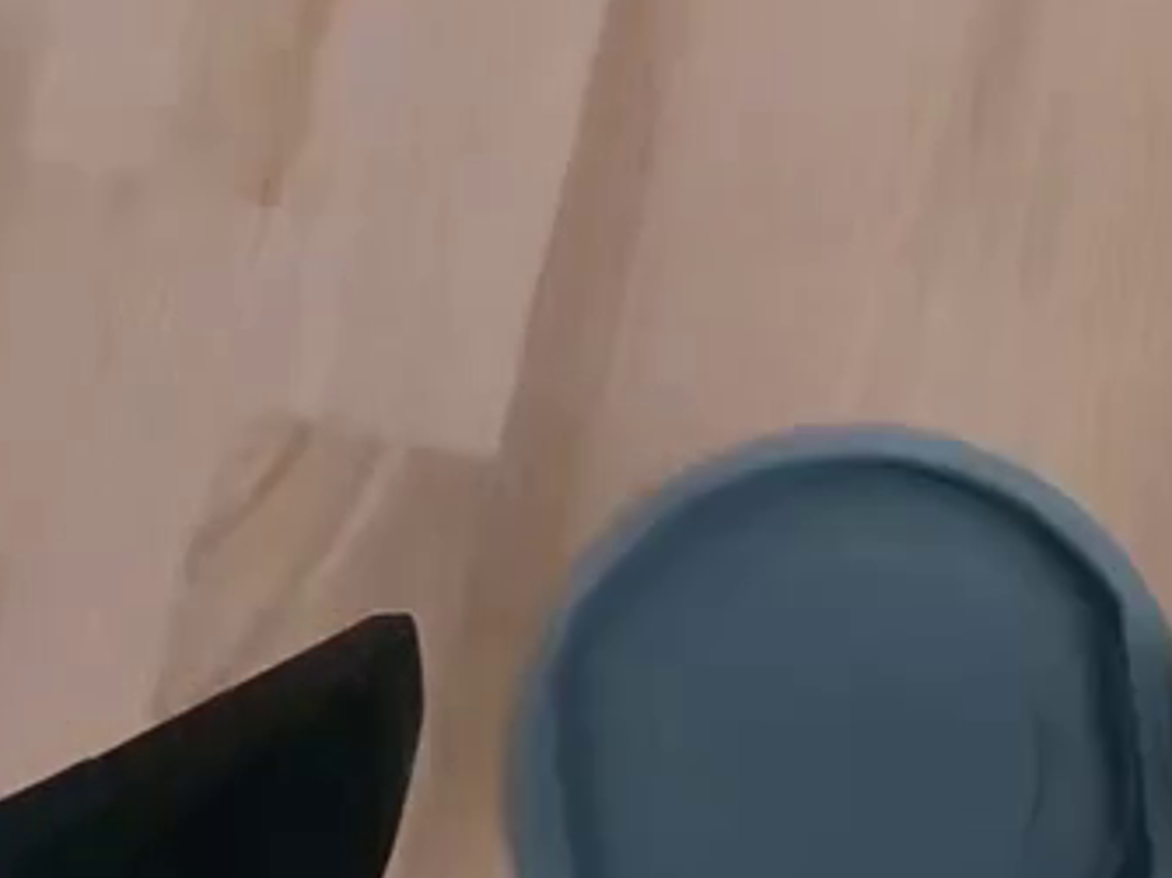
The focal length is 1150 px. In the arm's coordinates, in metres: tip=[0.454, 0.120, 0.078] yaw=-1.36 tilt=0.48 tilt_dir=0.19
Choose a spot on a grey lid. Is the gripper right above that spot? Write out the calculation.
Grey lid: pixel (851, 820)
Going straight down, the gripper lands at: (839, 653)
Offset right in the picture ≈ 0.002 m
Offset up in the picture ≈ -0.017 m
Picture right, in the arm's axes = (cos(yaw), sin(yaw)) = (cos(-1.36), sin(-1.36)) = (0.209, -0.978)
Picture up, in the arm's axes = (-sin(yaw), cos(yaw)) = (0.978, 0.209)
Move = offset right × picture right + offset up × picture up = 0.002 × (0.209, -0.978) + (-0.017) × (0.978, 0.209) = (-0.016, -0.006) m
New position = tip + move = (0.454, 0.120) + (-0.016, -0.006) = (0.438, 0.114) m
Length of the move = √((-0.016)² + (-0.006)²) = 0.017 m
Lined up (within 0.02 m)? 0.017 < 0.02, so yes
